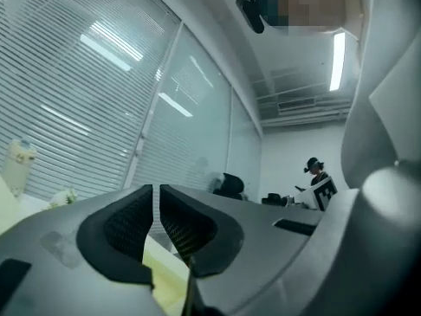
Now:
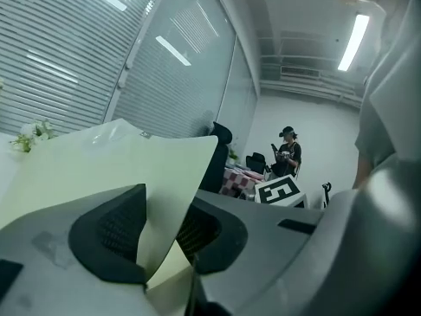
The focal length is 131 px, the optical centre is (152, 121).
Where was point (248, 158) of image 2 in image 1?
[264, 200]
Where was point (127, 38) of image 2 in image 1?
[141, 105]
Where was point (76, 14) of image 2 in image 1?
[98, 84]
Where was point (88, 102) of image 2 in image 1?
[107, 164]
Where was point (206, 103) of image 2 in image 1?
[213, 154]
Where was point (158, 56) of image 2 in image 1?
[168, 118]
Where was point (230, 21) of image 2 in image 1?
[226, 73]
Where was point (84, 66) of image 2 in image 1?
[104, 131]
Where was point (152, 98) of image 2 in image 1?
[163, 157]
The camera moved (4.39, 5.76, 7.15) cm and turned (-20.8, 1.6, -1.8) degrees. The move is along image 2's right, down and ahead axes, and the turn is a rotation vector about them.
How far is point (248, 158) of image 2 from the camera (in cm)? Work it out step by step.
In image 1: (264, 200)
Lens distortion: too large to triangulate
Estimated depth ~ 220.5 cm
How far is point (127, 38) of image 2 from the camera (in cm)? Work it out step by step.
In image 1: (141, 105)
Lens distortion: too large to triangulate
Estimated depth ~ 55.3 cm
